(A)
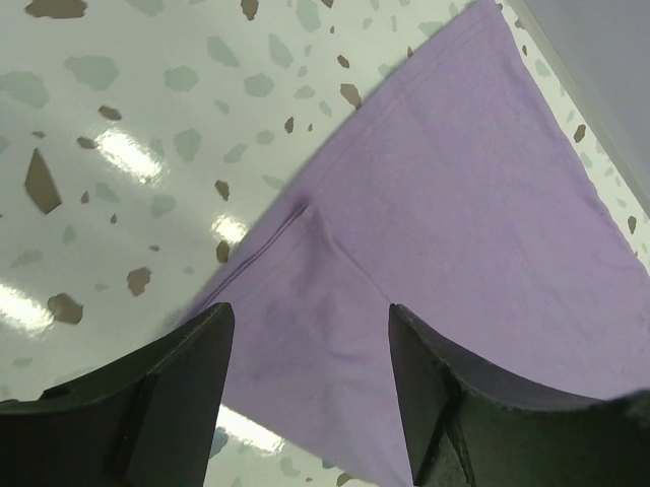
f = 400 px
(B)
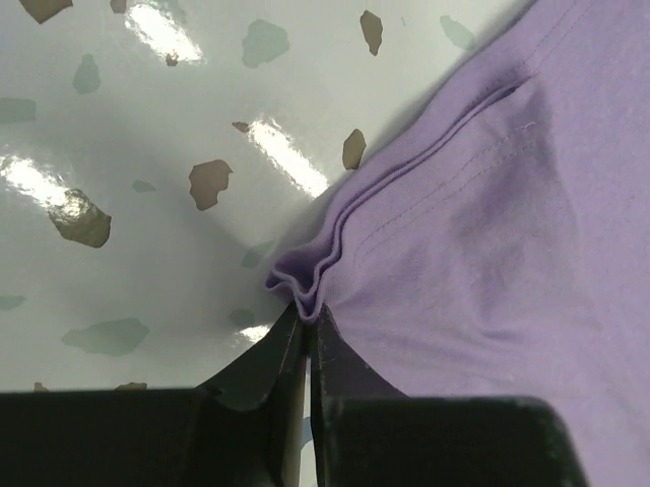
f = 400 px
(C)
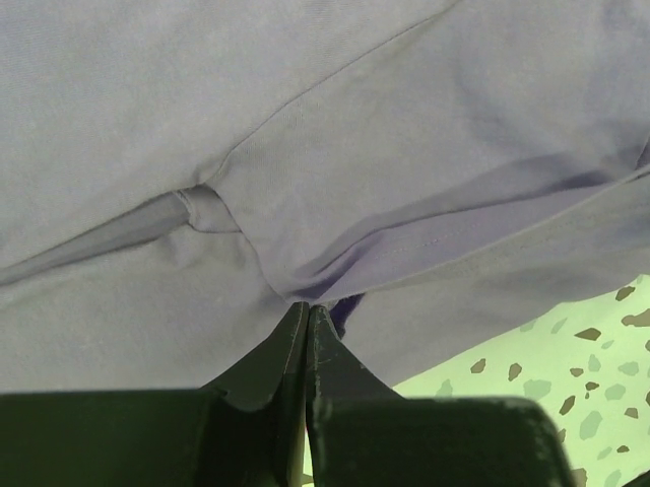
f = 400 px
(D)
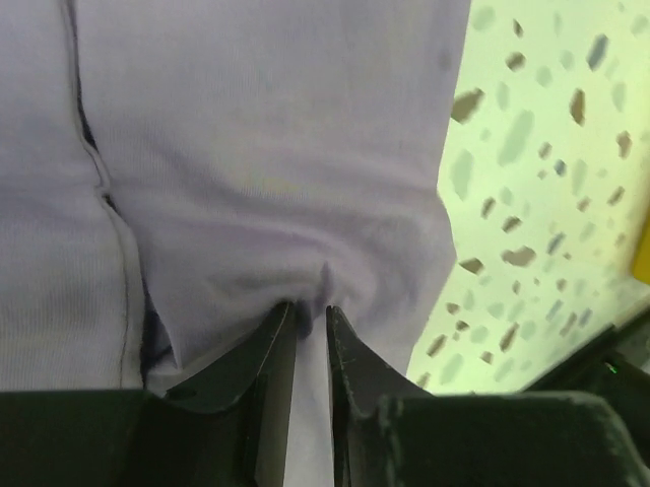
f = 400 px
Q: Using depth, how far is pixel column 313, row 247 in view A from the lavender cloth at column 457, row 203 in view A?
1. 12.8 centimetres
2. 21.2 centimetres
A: 1. 12.8 centimetres
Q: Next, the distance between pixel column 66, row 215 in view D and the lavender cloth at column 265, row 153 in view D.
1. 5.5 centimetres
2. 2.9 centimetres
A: 1. 5.5 centimetres
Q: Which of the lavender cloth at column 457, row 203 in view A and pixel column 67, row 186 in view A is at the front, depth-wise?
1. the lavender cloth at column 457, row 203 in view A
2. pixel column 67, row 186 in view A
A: 2. pixel column 67, row 186 in view A
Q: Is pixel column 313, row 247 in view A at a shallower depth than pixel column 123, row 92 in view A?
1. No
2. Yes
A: 1. No
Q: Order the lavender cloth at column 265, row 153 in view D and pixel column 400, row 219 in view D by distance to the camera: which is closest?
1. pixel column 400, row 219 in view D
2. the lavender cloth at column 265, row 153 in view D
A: 2. the lavender cloth at column 265, row 153 in view D
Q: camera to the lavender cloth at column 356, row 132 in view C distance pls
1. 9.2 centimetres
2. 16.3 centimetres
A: 2. 16.3 centimetres
